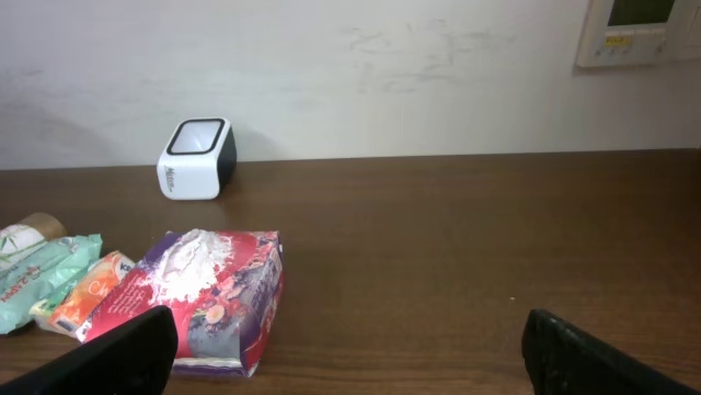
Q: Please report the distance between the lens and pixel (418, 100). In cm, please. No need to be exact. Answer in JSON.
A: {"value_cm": 58}
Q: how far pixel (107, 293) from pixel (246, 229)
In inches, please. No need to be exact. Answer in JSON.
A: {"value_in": 7}
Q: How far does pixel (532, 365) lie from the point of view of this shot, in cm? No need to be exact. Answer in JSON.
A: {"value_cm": 9}
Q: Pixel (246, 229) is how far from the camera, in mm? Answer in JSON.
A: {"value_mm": 449}
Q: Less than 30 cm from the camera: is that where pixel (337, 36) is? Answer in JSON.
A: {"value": false}
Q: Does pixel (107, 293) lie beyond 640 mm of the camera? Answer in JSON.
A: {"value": false}
